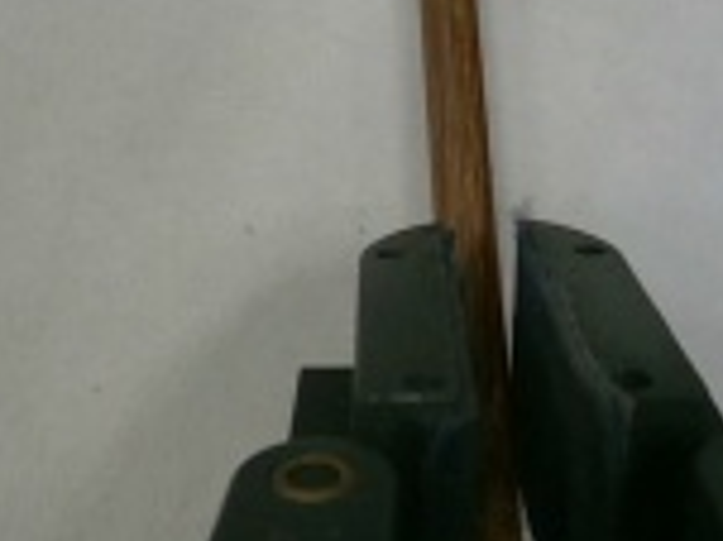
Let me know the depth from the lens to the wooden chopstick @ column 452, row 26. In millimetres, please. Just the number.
121
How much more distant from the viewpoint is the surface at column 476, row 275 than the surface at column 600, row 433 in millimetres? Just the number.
29
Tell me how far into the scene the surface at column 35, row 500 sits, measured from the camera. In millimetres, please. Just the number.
110
